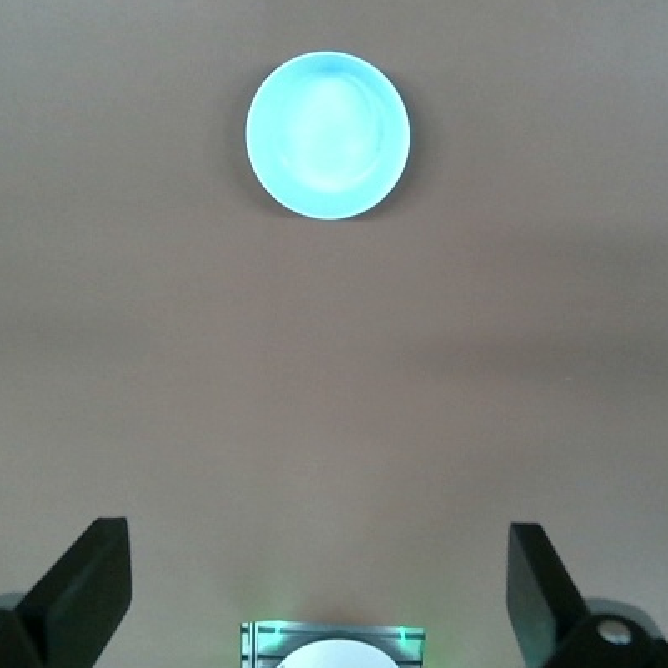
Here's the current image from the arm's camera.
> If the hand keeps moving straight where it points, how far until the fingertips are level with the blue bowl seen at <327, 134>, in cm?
I'd say 36.3 cm.
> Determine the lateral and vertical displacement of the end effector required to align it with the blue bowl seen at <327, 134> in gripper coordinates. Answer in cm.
The gripper should go 1.7 cm to the left and 15.1 cm up.
